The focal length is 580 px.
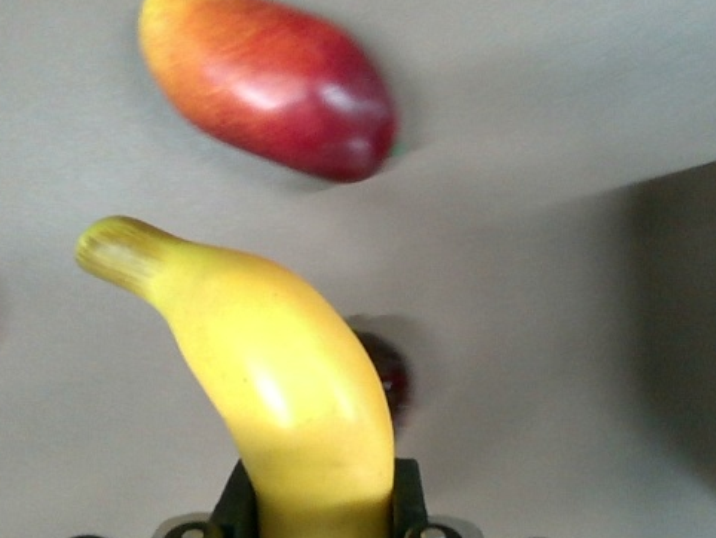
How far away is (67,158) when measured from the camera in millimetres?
293

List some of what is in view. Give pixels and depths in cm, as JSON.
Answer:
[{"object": "curved yellow banana", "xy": [274, 402], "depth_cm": 12.7}]

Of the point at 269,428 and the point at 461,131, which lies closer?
the point at 269,428

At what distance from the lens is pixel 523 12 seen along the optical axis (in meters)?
0.279

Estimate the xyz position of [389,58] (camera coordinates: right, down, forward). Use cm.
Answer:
(1.6, -10.2, 28.3)

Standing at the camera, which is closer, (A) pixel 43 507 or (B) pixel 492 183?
(B) pixel 492 183

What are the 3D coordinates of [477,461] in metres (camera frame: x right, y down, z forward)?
(0.070, 0.113, 0.334)

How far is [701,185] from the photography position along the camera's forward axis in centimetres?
29.8

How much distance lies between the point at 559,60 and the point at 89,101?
232 millimetres

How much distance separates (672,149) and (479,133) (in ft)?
0.329

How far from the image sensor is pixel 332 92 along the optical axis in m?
0.236

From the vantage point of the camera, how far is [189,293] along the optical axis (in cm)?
13.5

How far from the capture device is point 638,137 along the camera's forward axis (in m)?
0.292

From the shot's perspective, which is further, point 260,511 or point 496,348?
point 496,348

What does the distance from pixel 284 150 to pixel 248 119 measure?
19 mm

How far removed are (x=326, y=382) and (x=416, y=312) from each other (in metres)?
0.188

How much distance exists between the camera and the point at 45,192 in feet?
0.975

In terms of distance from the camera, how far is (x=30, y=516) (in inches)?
13.32
